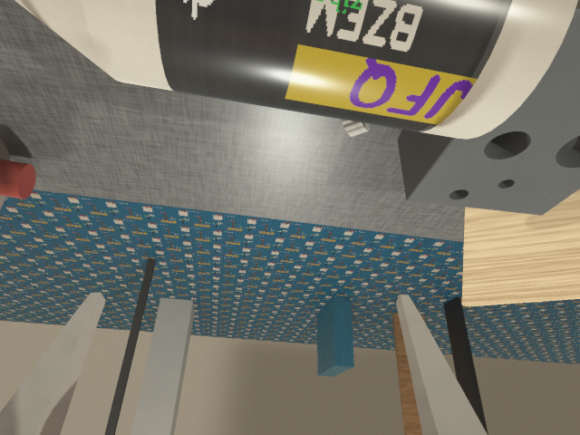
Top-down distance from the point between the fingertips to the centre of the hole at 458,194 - 9.0 cm
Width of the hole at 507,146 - 1.6 cm
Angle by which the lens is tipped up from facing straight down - 59 degrees
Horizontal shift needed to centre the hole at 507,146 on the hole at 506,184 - 2.6 cm
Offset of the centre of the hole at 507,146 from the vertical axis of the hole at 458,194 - 3.3 cm
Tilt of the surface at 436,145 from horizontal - 90 degrees
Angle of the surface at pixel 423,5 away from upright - 54 degrees
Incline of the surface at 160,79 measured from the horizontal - 26 degrees
